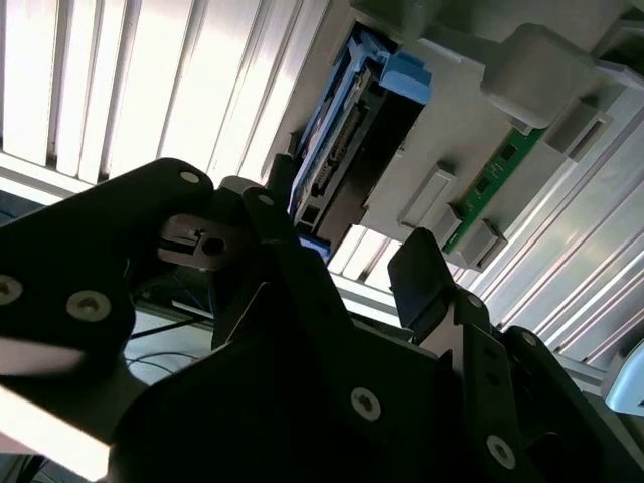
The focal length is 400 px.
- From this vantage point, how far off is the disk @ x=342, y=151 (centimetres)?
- 14.9 centimetres
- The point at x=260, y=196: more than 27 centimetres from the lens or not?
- nope
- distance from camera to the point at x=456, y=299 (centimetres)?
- 11.7 centimetres
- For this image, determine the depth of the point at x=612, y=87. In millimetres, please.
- 274 millimetres
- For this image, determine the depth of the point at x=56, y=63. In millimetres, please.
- 275 millimetres
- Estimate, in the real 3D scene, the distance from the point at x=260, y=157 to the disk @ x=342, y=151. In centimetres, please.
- 17.5 centimetres
